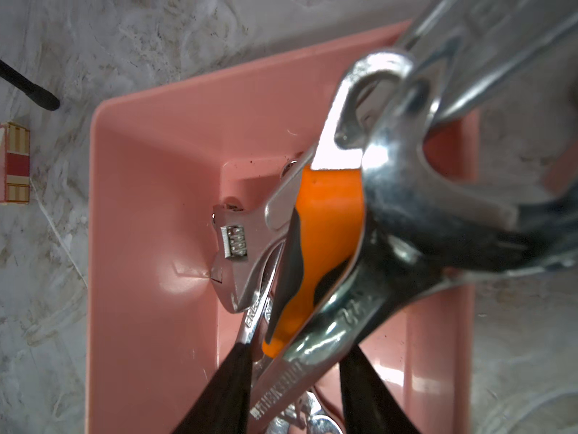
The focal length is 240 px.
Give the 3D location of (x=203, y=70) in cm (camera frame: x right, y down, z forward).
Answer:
(-7.1, -11.3, 20.2)

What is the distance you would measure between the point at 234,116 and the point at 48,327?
1.207ft

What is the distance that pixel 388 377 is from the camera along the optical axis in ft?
0.455

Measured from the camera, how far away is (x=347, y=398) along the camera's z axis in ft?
0.253

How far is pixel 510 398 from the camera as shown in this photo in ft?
0.387

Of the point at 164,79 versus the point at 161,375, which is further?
the point at 164,79

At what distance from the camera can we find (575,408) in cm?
10.8

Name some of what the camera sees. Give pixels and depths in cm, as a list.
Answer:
- long combination wrench [293,371]: 8.7 cm

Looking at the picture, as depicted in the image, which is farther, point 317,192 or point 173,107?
point 173,107

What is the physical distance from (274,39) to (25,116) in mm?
375

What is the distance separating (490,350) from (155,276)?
0.610ft

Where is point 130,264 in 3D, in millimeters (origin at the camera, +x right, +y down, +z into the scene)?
(-85, 24, 133)

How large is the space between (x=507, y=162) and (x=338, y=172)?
110 mm

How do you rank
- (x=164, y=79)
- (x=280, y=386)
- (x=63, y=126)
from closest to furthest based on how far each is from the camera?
(x=280, y=386) → (x=164, y=79) → (x=63, y=126)

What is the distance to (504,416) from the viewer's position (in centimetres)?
11.9

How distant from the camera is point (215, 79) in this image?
0.091 m

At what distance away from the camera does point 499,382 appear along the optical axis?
0.120 meters

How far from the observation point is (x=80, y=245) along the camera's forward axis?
0.278 metres
